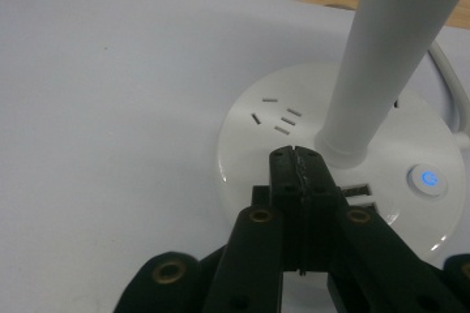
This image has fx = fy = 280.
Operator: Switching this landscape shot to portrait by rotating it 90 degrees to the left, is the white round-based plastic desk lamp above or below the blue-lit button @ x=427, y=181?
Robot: Below
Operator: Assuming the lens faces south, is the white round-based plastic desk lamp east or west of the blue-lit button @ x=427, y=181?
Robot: East
